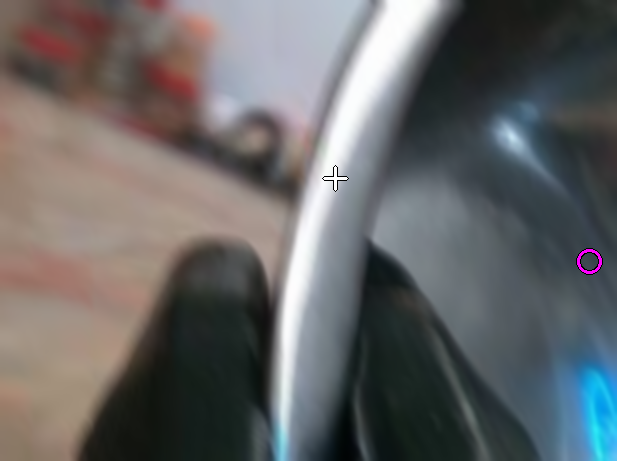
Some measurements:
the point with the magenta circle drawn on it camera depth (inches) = 6
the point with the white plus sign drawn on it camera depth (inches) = 3
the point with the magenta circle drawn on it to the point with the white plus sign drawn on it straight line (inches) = 4
